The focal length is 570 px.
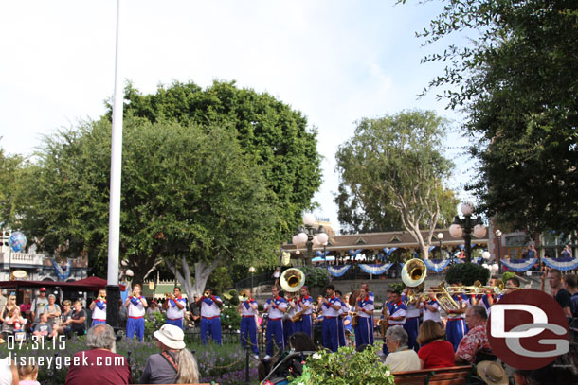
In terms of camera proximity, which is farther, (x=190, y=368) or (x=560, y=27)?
(x=560, y=27)

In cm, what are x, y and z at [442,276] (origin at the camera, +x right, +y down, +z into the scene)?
(1088, 599, 4081)

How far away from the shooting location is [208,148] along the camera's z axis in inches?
1078

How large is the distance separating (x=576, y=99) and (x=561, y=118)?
547 millimetres

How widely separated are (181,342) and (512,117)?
6.21 meters

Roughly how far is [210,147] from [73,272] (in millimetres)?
26995

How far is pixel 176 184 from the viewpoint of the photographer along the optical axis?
2636 cm

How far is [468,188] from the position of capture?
680 inches

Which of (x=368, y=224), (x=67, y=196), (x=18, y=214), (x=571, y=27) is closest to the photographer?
(x=571, y=27)

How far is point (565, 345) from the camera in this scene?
14.4 ft

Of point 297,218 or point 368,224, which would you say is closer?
point 297,218

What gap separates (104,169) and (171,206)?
11.4 ft

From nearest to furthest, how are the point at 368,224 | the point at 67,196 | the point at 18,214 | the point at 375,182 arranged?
1. the point at 67,196
2. the point at 18,214
3. the point at 375,182
4. the point at 368,224

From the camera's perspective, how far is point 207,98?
32719mm

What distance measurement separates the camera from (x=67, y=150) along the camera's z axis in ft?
88.7

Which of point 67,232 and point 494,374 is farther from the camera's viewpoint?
point 67,232

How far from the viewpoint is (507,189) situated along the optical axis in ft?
49.5

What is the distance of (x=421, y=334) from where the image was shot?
6.57 m

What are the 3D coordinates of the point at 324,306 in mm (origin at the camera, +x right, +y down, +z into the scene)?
(951, 3070, 15375)

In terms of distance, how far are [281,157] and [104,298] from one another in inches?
744

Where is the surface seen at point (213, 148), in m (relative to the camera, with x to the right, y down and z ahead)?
(-3.62, -2.14, 27.61)

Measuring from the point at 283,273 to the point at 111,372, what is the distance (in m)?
11.0

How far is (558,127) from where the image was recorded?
911 centimetres
